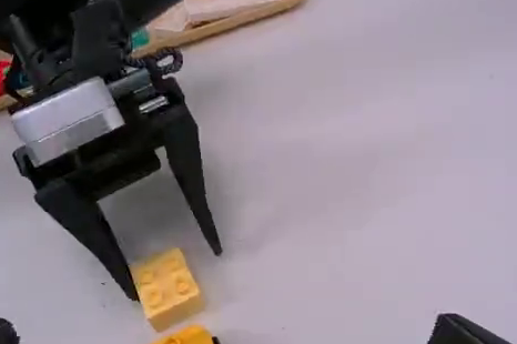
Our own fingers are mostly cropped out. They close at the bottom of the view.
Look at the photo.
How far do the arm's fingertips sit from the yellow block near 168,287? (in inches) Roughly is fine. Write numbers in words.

Six inches

